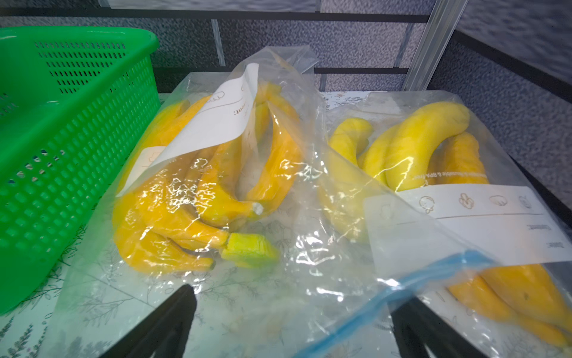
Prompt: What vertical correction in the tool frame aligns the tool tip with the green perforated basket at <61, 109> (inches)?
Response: Up 2.6 inches

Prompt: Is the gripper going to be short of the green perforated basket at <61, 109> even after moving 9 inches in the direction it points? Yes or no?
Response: No

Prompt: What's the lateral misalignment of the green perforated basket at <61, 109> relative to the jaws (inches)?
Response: Left 7.0 inches

